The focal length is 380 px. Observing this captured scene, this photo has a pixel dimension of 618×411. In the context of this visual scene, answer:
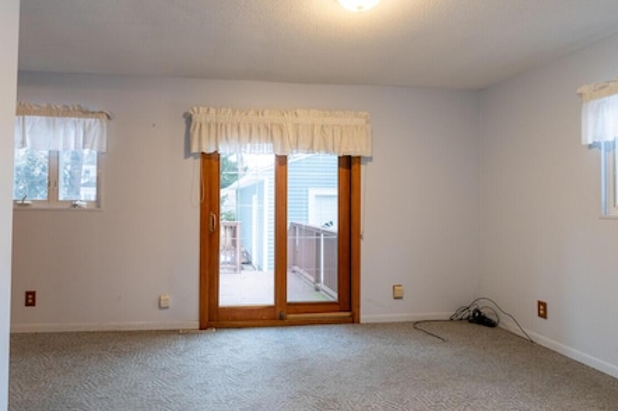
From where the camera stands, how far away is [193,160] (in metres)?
3.29

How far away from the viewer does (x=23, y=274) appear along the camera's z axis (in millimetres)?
2951

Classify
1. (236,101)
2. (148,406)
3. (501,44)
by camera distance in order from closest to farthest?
(148,406) → (501,44) → (236,101)

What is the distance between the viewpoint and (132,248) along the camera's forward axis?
316 centimetres

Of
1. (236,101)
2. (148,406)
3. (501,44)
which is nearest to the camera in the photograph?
(148,406)

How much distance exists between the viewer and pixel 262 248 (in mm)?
3531

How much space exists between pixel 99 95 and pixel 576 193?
12.6 ft

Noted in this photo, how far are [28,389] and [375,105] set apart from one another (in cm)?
348

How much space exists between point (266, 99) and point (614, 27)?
2446 mm

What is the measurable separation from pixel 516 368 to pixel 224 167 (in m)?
2.67

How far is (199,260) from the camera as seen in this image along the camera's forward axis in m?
3.31

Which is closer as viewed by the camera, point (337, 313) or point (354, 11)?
point (354, 11)

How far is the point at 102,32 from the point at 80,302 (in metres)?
2.19

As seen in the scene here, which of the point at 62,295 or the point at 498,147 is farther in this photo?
the point at 498,147

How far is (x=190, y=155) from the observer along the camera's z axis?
3.28 m

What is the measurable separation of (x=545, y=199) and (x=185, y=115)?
121 inches

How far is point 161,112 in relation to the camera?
322 cm

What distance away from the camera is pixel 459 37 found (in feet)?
8.68

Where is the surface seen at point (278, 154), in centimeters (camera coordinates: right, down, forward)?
(-29, -46, 340)

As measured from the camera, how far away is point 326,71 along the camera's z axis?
128 inches

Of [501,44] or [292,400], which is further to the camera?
[501,44]

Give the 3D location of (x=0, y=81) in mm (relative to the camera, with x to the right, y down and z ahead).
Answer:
(-1311, -526, 1443)

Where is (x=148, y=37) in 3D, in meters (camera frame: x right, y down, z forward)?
(-1.09, -1.14, 2.41)
